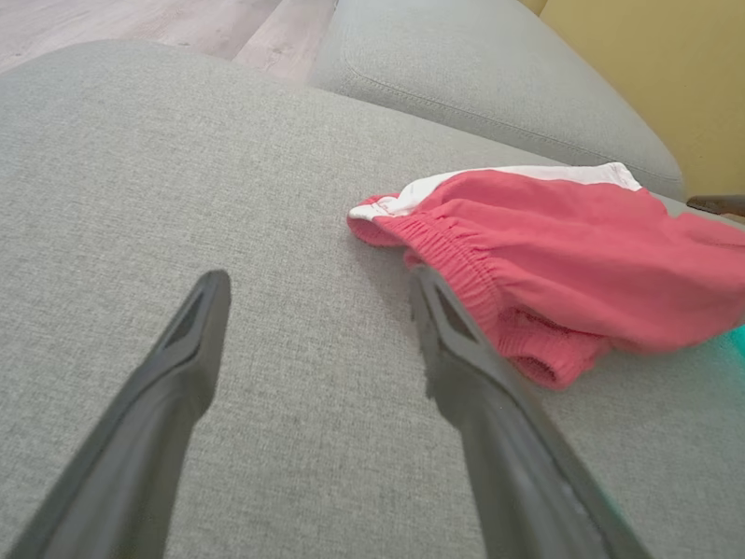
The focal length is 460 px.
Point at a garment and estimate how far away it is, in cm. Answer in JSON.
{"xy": [584, 275], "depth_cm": 19.9}
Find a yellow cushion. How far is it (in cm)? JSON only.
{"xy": [742, 25], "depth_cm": 66.8}
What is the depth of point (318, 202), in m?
0.27
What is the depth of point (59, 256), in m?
0.20
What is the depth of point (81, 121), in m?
0.29
